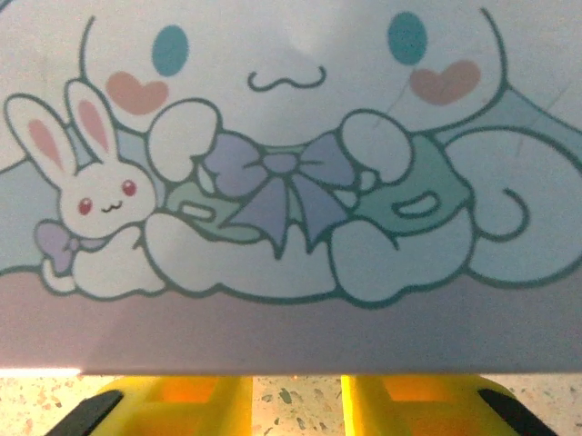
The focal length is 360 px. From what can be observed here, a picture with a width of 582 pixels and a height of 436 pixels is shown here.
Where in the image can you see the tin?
(291, 182)

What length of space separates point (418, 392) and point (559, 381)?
0.07m

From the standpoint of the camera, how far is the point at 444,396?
0.210 feet

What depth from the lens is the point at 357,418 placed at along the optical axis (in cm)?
7.1

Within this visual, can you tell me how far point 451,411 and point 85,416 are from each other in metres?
0.06

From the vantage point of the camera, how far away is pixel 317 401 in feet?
0.37

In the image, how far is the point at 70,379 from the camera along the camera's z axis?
11.9 centimetres

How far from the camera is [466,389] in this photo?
0.06m

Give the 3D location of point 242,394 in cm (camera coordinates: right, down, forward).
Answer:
(-1.0, 3.6, 7.3)

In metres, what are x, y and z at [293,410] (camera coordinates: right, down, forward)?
(0.000, 0.060, 0.113)

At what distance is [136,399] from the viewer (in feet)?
0.20

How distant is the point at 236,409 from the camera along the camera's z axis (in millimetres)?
68

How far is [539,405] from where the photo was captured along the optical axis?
0.11 m
